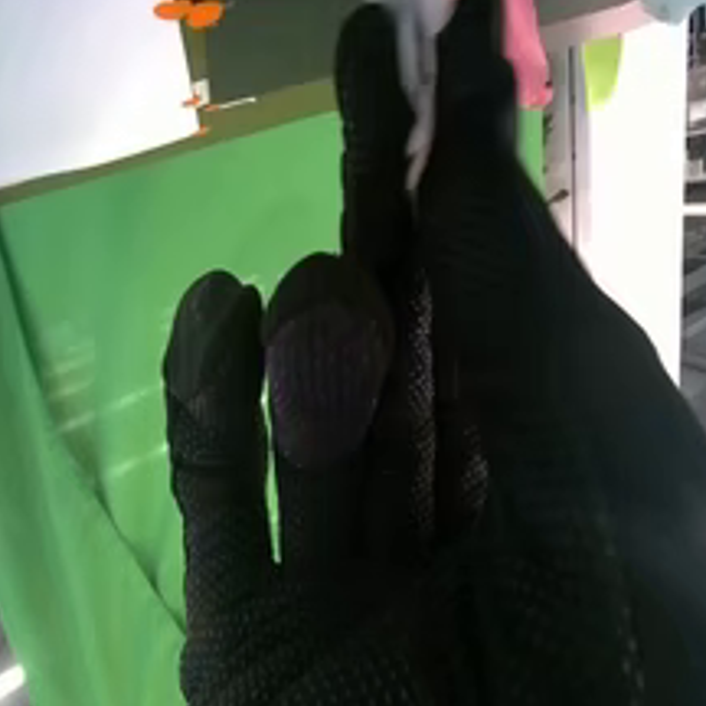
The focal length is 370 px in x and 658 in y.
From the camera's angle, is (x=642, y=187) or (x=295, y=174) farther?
(x=642, y=187)

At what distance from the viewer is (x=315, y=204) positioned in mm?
1194

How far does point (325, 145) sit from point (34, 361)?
89.8 cm

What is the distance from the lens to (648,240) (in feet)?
8.560

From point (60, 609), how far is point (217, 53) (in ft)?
4.558

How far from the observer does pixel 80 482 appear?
1123 millimetres

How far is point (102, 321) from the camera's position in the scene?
3.512 ft

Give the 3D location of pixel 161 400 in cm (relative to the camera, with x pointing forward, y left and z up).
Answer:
(115.8, 59.6, -8.3)

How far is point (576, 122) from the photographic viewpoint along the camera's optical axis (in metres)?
2.432

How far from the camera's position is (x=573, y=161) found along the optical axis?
2518 millimetres

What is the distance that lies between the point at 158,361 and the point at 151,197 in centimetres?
27.7

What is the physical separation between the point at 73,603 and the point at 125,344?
50.4 centimetres

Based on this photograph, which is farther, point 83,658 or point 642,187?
point 642,187

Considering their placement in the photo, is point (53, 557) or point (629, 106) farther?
point (629, 106)

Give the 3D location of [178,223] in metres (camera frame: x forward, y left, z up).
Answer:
(1.081, 0.511, 0.213)

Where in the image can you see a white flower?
(420, 37)

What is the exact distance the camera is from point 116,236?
40.95 inches

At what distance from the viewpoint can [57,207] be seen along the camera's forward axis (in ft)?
3.260
